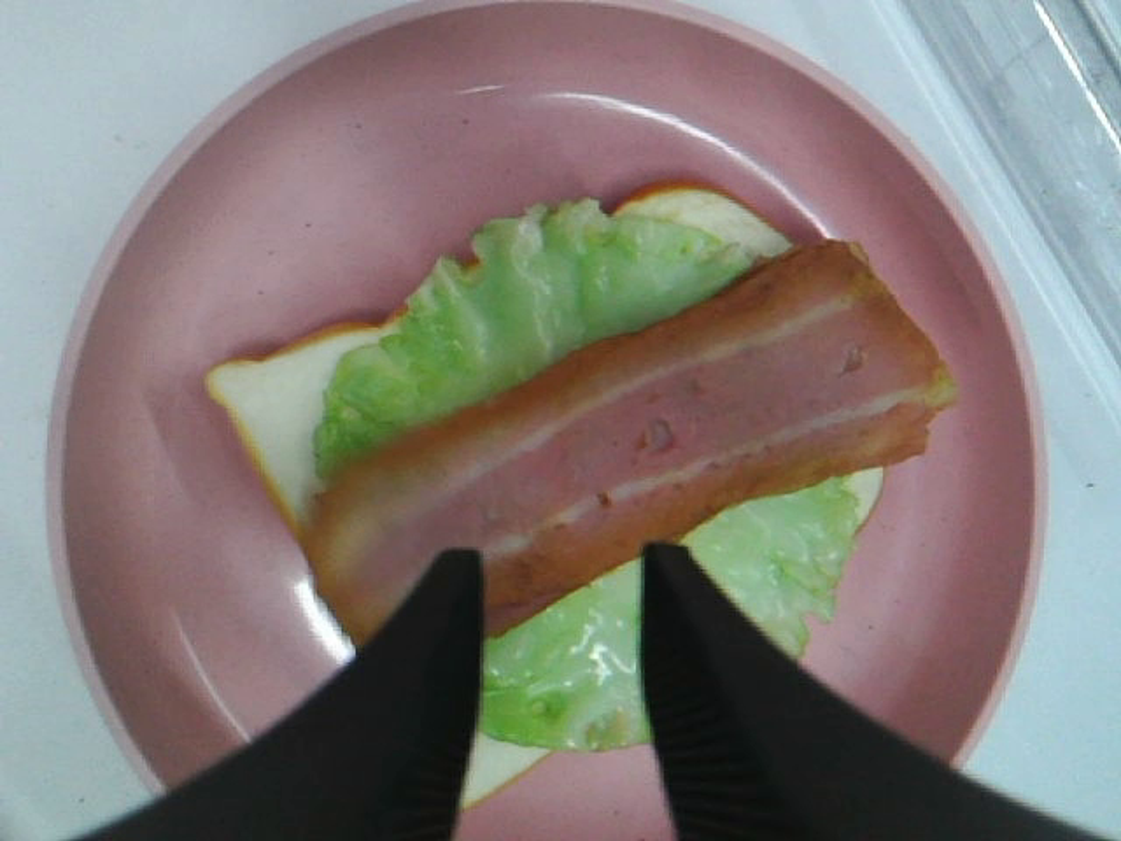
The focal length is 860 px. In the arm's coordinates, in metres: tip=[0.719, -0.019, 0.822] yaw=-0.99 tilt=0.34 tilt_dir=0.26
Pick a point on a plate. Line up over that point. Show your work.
Plate: at (423, 123)
Where the gripper would land: (521, 526)
Offset right in the picture ≈ -0.022 m
Offset up in the picture ≈ 0.086 m
Picture right, in the arm's axes = (cos(yaw), sin(yaw)) = (cos(-0.99), sin(-0.99)) = (0.549, -0.836)
Picture up, in the arm's axes = (-sin(yaw), cos(yaw)) = (0.836, 0.549)
Move = offset right × picture right + offset up × picture up = -0.022 × (0.549, -0.836) + 0.086 × (0.836, 0.549) = (0.060, 0.066) m
Target = tip + move = (0.719, -0.019) + (0.060, 0.066) = (0.779, 0.047) m
Distance to move = √(0.060² + 0.066²) = 0.089 m
Lined up before moving (within 0.02 m)? 0.089 ≥ 0.02, so no
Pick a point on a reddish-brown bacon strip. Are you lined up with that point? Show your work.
Reddish-brown bacon strip: at (792, 381)
Where the gripper would land: (521, 526)
Offset right in the picture ≈ 0.056 m
Offset up in the picture ≈ 0.030 m
Picture right, in the arm's axes = (cos(yaw), sin(yaw)) = (cos(-0.99), sin(-0.99)) = (0.549, -0.836)
Picture up, in the arm's axes = (-sin(yaw), cos(yaw)) = (0.836, 0.549)
Move = offset right × picture right + offset up × picture up = 0.056 × (0.549, -0.836) + 0.030 × (0.836, 0.549) = (0.056, -0.030) m
Target = tip + move = (0.719, -0.019) + (0.056, -0.030) = (0.775, -0.049) m
Distance to move = √(0.056² + (-0.030)²) = 0.064 m
Lined up (within 0.02 m)? 0.064 ≥ 0.02, so no
